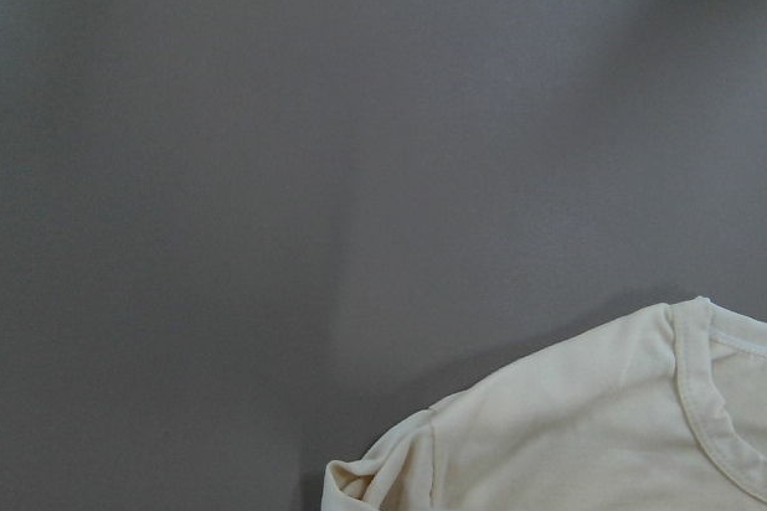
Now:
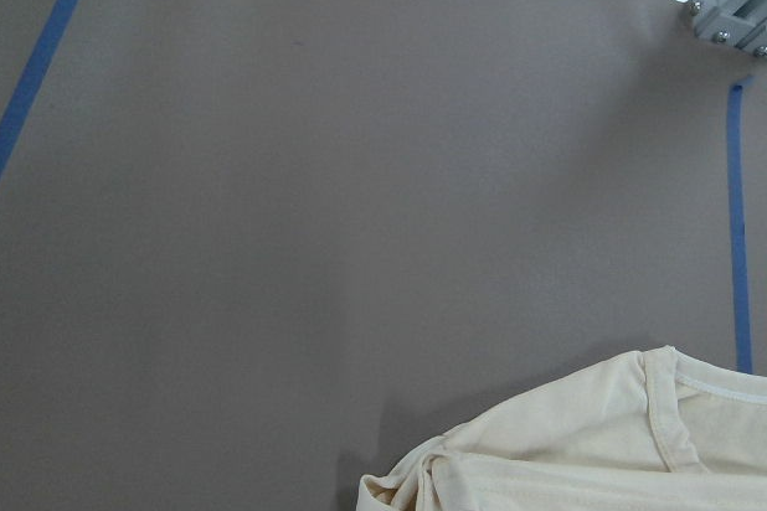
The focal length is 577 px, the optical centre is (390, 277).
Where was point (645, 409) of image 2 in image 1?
[673, 373]
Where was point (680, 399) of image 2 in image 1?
[714, 360]
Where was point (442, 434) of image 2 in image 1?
[429, 408]
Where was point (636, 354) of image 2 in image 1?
[663, 307]
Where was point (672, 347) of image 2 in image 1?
[706, 299]
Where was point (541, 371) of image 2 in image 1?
[549, 329]
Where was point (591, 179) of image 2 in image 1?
[612, 95]
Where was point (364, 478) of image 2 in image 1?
[330, 464]
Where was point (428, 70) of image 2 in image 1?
out of view
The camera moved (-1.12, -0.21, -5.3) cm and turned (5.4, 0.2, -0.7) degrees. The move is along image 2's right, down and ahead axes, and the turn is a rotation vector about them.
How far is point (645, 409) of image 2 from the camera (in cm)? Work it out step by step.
Same point in image 1: (673, 373)
Lens distortion: small
Without the rotation = (673, 373) rotated by (-5.4, -0.2, 0.7) degrees = (675, 433)
Disparity in x = 675 - 645 = 30 px
Pixels from centre = 675 - 390 = 285 px
Depth = (focal length · move right - pixels from centre · move ahead) / disparity = (577 · (-1.12) - 285 · (-5.3)) / 30 = (-646.24 - (-1510.5)) / 30 = 864.26 / 30 = 28.8 cm
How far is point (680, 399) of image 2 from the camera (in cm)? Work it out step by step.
Same point in image 1: (714, 360)
Lens distortion: small
Without the rotation = (714, 360) rotated by (-5.4, -0.2, 0.7) degrees = (716, 420)
Disparity in x = 716 - 680 = 36 px
Pixels from centre = 716 - 390 = 326 px
Depth = (focal length · move right - pixels from centre · move ahead) / disparity = (577 · (-1.12) - 326 · (-5.3)) / 36 = (-646.24 - (-1727.8)) / 36 = 1081.56 / 36 = 30.0 cm
